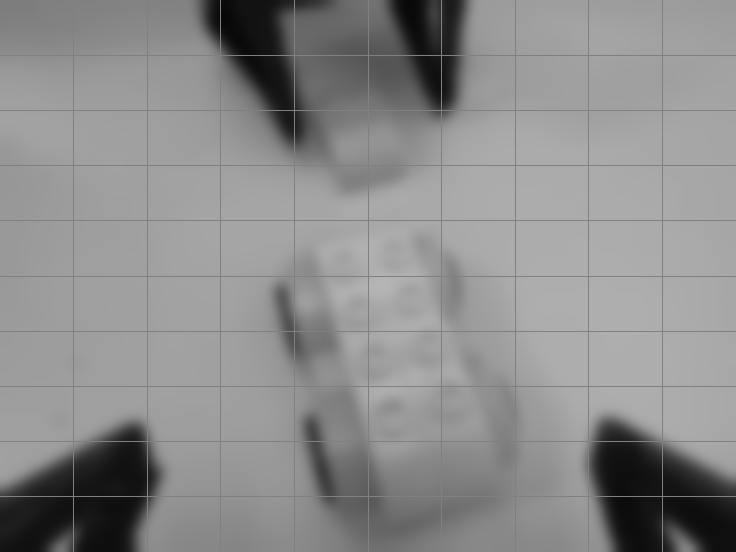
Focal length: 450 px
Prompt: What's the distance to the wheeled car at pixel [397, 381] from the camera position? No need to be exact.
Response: about 0.12 meters

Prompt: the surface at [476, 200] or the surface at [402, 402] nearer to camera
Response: the surface at [402, 402]

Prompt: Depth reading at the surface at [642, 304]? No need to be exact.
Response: about 0.18 meters

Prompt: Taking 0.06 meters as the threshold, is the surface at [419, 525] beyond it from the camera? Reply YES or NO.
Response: YES

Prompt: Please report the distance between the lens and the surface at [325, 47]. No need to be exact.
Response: about 0.26 meters

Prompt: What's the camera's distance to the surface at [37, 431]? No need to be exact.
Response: about 0.15 meters

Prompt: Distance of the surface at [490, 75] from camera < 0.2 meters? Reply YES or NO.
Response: NO

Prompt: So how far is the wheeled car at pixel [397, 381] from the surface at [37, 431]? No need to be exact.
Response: about 0.13 meters

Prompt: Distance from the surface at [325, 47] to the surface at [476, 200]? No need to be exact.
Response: about 0.14 meters

